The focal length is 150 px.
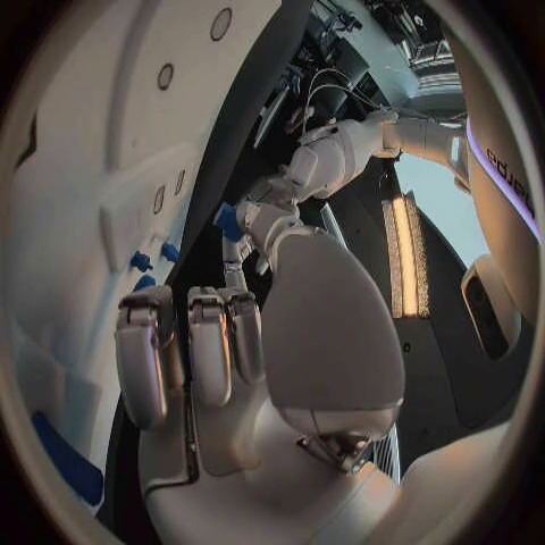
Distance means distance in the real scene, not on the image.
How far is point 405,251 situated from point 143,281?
0.69 meters

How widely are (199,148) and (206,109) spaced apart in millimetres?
48

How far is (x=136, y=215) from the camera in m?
0.09

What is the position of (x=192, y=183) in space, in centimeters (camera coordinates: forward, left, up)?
(19.6, 11.3, 10.4)

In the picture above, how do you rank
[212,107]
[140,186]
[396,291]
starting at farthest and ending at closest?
[396,291]
[212,107]
[140,186]

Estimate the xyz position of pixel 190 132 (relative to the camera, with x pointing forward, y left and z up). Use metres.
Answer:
(0.108, 0.073, 0.103)

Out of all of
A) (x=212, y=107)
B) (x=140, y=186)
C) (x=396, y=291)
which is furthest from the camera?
(x=396, y=291)

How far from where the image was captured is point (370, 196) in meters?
1.84

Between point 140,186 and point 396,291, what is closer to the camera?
point 140,186

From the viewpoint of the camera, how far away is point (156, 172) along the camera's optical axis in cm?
8.8

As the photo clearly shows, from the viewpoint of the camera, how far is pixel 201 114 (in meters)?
0.11

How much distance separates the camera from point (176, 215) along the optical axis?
0.615 ft

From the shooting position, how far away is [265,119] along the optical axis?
1.18 m

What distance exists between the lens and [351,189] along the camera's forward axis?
219.9 cm

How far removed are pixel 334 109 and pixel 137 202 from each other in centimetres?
155.5

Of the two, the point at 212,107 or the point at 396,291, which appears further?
the point at 396,291

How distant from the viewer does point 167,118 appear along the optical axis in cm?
6.7

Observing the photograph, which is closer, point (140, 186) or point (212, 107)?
point (140, 186)

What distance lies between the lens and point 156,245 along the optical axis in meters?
0.16

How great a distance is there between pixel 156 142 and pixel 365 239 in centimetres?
226.1

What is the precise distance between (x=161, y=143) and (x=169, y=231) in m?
0.13

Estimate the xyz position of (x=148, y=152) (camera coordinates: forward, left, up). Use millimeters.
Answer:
(67, 76, 60)

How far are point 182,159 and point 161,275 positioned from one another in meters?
0.17
